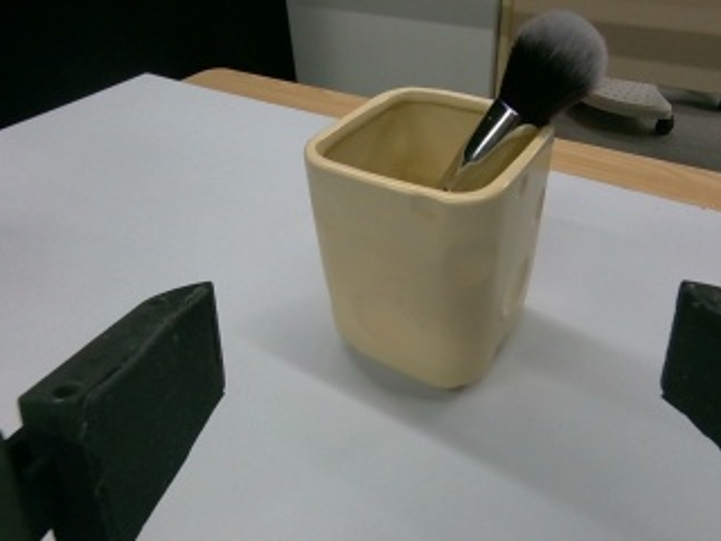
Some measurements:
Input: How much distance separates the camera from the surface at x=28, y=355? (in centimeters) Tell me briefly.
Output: Seen from the camera, the surface at x=28, y=355 lies at a depth of 27.4 cm.
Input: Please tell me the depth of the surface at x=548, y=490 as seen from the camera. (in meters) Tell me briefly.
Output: The camera sees the surface at x=548, y=490 at a depth of 0.188 m.
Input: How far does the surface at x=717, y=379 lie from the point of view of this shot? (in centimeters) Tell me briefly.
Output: Measured from the camera, the surface at x=717, y=379 is 7.4 cm away.
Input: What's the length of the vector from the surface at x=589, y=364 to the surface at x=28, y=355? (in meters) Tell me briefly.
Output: The estimated distance from the surface at x=28, y=355 to the surface at x=589, y=364 is 0.292 m.
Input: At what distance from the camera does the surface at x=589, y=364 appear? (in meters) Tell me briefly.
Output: The surface at x=589, y=364 lies at roughly 0.231 m from the camera.
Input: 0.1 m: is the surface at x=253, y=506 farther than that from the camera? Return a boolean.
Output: true
